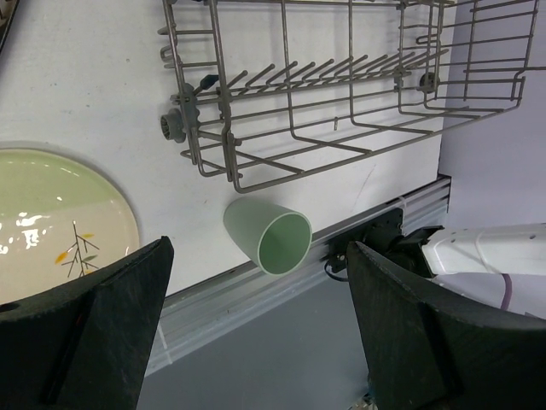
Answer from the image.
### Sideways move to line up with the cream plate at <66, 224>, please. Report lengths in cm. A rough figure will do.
20 cm left

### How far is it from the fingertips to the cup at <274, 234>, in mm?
289 mm

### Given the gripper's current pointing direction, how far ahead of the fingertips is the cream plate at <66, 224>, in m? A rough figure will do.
0.11 m

